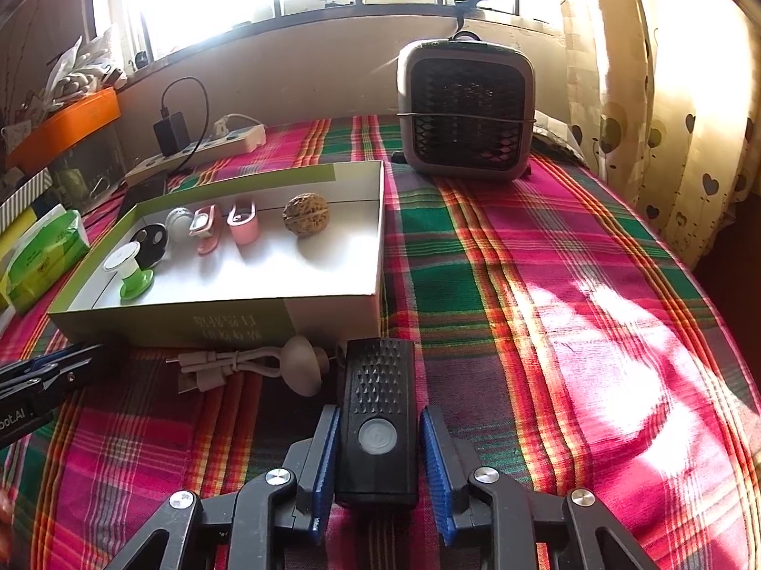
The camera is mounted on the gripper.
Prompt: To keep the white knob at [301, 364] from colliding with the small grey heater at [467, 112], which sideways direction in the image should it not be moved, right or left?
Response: Right.

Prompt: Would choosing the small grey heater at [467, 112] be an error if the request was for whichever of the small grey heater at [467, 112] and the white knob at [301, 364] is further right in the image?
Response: No.

